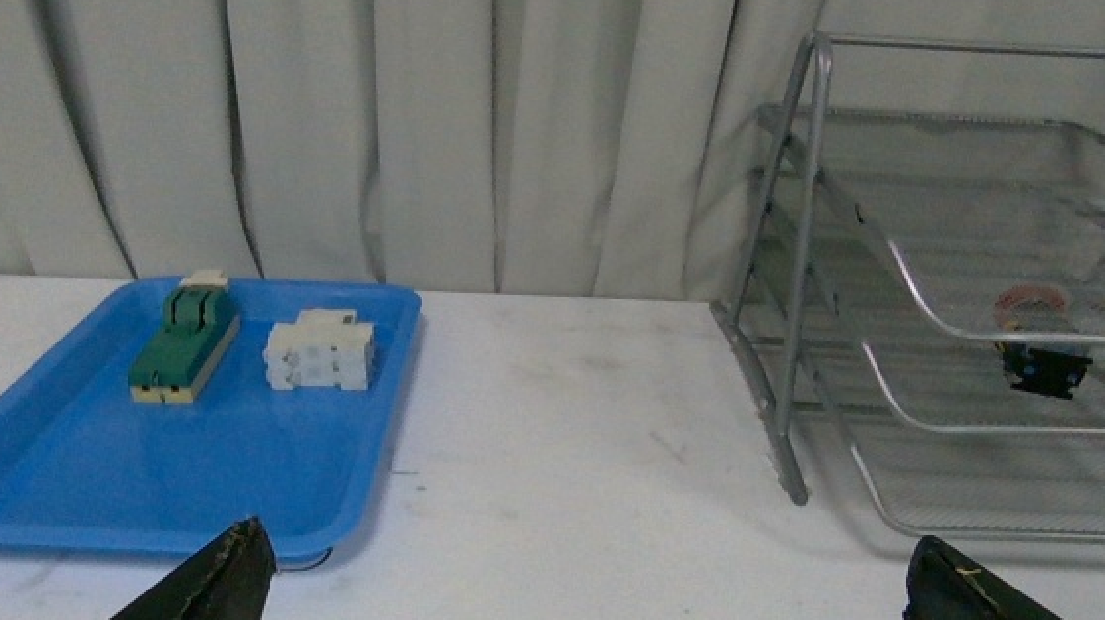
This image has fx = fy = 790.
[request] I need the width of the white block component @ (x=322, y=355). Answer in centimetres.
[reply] 8.0cm.
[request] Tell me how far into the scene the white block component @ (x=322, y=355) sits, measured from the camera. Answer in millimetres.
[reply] 572mm.
